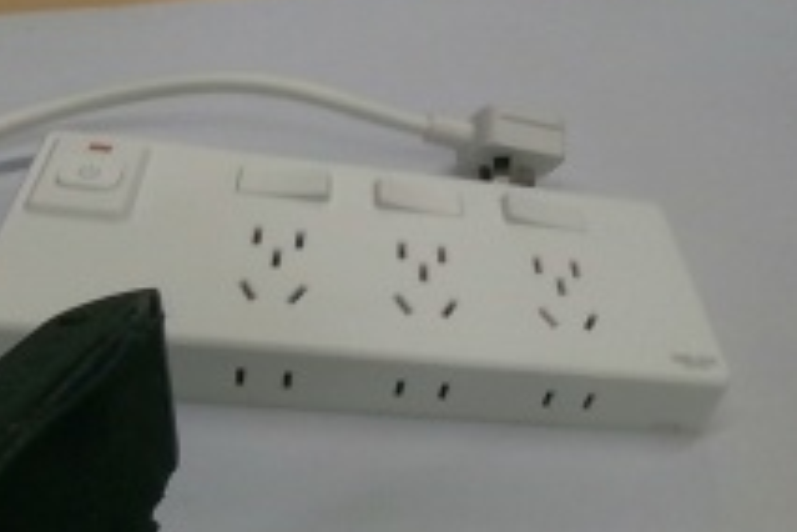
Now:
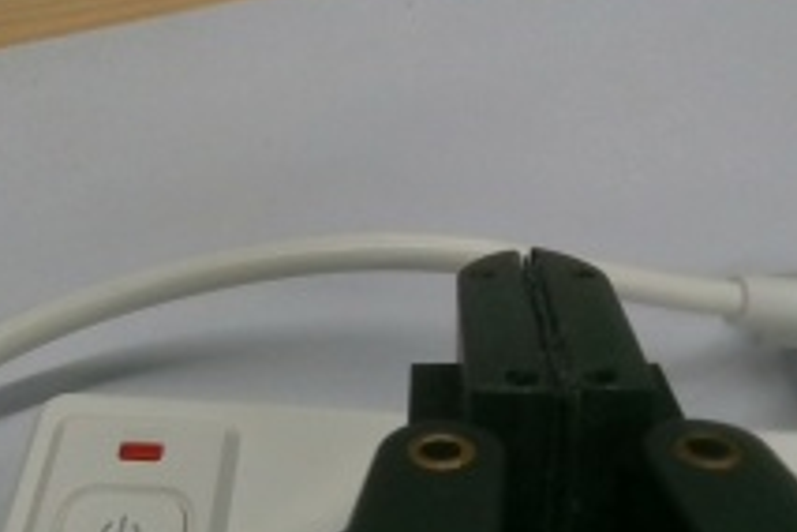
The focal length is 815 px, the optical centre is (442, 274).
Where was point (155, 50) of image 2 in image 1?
[105, 21]
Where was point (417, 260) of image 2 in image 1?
[257, 87]
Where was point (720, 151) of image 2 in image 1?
[455, 95]
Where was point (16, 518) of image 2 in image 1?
[35, 167]
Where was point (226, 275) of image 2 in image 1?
[148, 90]
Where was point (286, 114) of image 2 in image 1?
[186, 57]
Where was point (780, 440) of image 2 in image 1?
[439, 177]
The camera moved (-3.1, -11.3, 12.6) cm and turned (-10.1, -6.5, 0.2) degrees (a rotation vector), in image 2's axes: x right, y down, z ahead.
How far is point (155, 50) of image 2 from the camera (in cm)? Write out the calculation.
In image 1: (105, 21)
Lens distortion: small
Without the rotation = (105, 21) rotated by (10.1, 6.5, -0.2) degrees = (188, -132)
Shift in y = -132 - 50 = -182 px
Pixels from centre = -132 - 274 = -406 px
Depth = (focal length · move down - pixels from centre · move ahead) / shift = (815 · (-11.3) - (-406) · 12.6) / (-182) = (-9209.5 - (-5115.6)) / (-182) = -4093.9 / (-182) = 22.5 cm
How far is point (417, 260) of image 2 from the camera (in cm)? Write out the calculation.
In image 1: (257, 87)
Lens distortion: small
Without the rotation = (257, 87) rotated by (10.1, 6.5, -0.2) degrees = (344, -66)
Shift in y = -66 - 260 = -326 px
Pixels from centre = -66 - 274 = -340 px
Depth = (focal length · move down - pixels from centre · move ahead) / shift = (815 · (-11.3) - (-340) · 12.6) / (-326) = (-9209.5 - (-4284)) / (-326) = -4925.5 / (-326) = 15.1 cm
